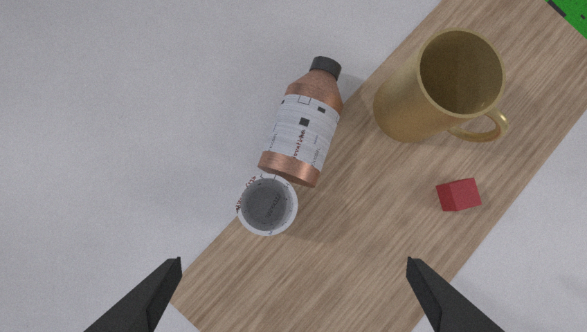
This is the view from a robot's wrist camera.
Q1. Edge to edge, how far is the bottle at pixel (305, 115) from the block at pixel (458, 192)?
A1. roughly 0.126 meters

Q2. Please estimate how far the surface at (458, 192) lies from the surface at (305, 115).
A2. roughly 0.174 meters

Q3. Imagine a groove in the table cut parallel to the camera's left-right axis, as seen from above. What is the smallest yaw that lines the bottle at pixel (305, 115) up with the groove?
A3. roughly 70°

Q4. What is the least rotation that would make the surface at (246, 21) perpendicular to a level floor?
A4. roughly 90°

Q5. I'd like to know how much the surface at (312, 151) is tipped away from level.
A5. roughly 27°

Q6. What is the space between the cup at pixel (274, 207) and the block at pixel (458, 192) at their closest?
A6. roughly 0.159 meters

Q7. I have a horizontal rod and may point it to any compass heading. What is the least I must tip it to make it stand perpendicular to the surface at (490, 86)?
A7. roughly 0°

